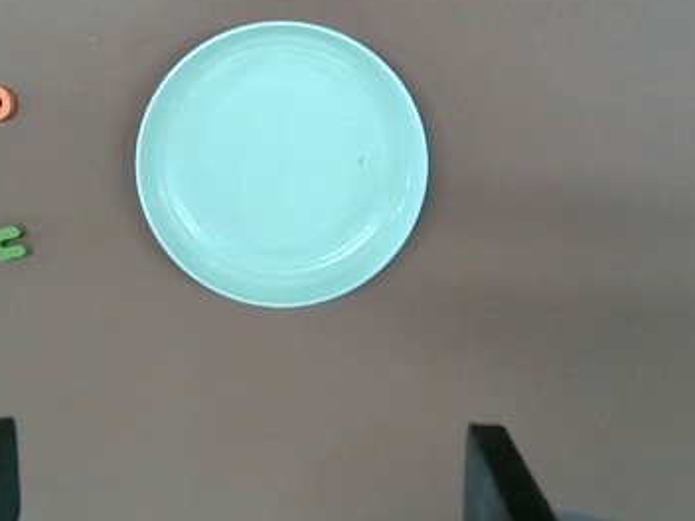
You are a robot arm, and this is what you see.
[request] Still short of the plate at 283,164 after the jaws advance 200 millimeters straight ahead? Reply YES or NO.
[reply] YES
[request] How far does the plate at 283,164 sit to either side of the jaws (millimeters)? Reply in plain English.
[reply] From here, 3 millimeters to the right.
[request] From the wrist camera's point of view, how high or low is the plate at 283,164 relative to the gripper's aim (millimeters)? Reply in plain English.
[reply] Nudge it 14 millimeters up.
